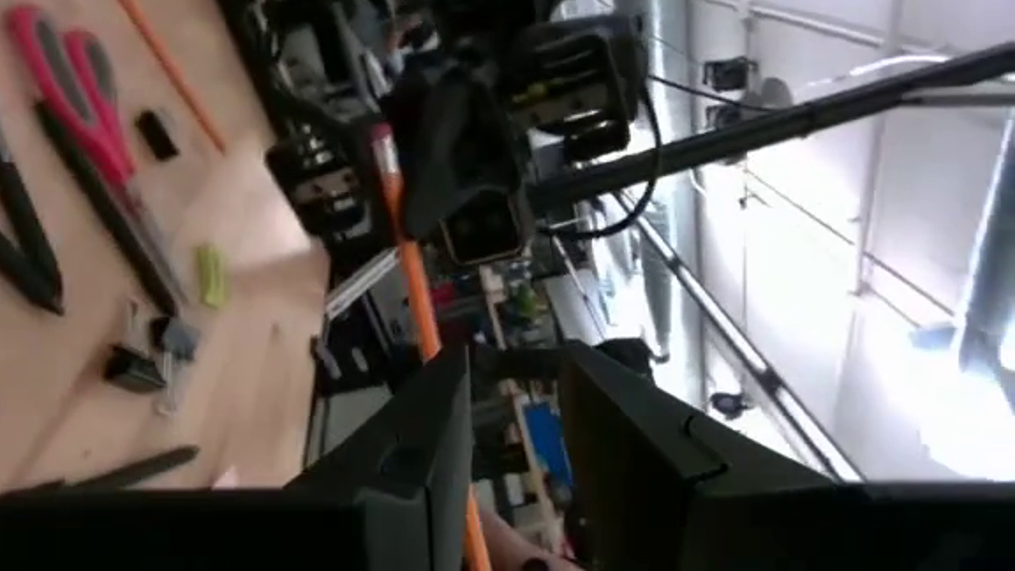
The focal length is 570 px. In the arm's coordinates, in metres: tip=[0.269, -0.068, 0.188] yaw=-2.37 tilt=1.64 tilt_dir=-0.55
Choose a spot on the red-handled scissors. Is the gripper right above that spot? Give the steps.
Red-handled scissors: pixel (73, 85)
Where the gripper would land: left of the image
Offset right in the image ≈ -0.153 m, ignoring height (the point only appears right of the landing spot because of the viewpoint)
Offset up in the image ≈ 0.216 m
Image right, in the arm's axes = (cos(yaw), sin(yaw)) = (cos(-2.37), sin(-2.37)) = (-0.717, -0.697)
Image up, in the arm's axes = (-sin(yaw), cos(yaw)) = (0.697, -0.717)
Move = offset right × image right + offset up × image up = -0.153 × (-0.717, -0.697) + 0.216 × (0.697, -0.717) = (0.260, -0.048) m
Target = tip + move = (0.269, -0.068) + (0.260, -0.048) = (0.529, -0.116) m
Length of the move = √(0.260² + (-0.048)²) = 0.264 m
Lined up (within 0.02 m)? 0.264 ≥ 0.02, so no
